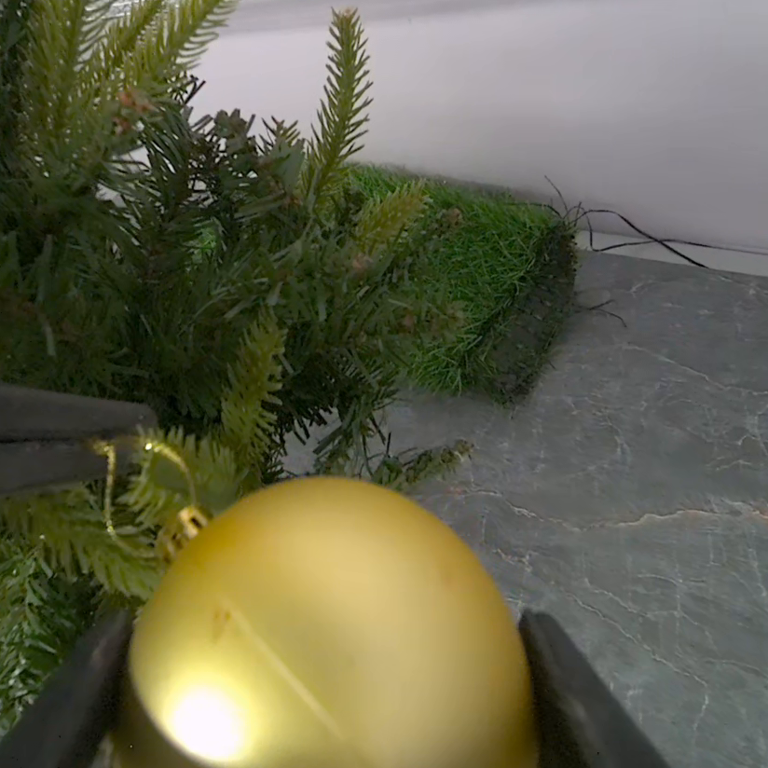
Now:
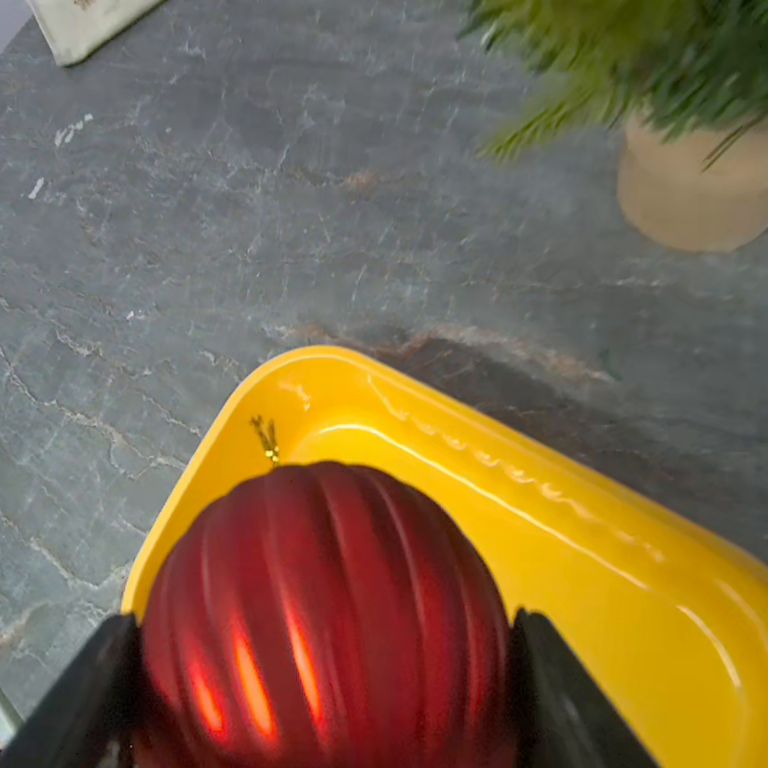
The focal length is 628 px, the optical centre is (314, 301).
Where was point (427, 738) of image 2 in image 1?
moved
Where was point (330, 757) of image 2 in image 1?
moved
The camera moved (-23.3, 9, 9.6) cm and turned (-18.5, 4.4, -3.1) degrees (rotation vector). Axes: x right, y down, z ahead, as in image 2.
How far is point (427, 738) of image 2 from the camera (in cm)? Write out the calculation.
In image 1: it moved, so can't triangulate
Depth ≈ 7.1 cm
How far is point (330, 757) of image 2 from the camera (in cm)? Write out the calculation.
In image 1: it moved, so can't triangulate
Depth ≈ 6.9 cm
